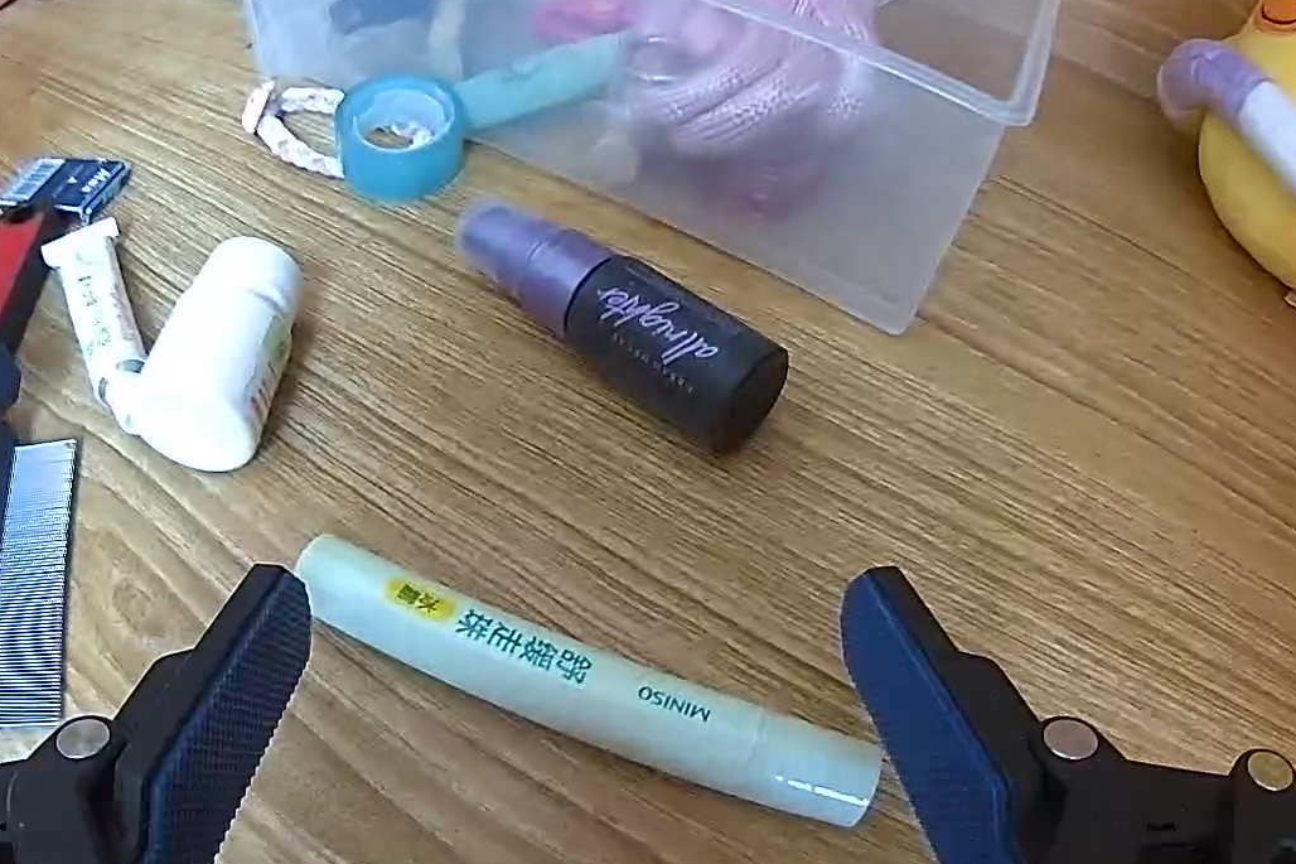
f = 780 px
The pale green tube seen at 709,738 stays put; if you carried the tape roll there, would you move it right or left across the image?
A. right B. left

A. right

The purple cosmetic tube seen at 681,356: which way does the tape roll have to move to get there, right or left?
A. right B. left

A. right

Depth from the camera, the purple cosmetic tube seen at 681,356 as reference: is the tape roll closer or farther?
A. farther B. closer

A. farther

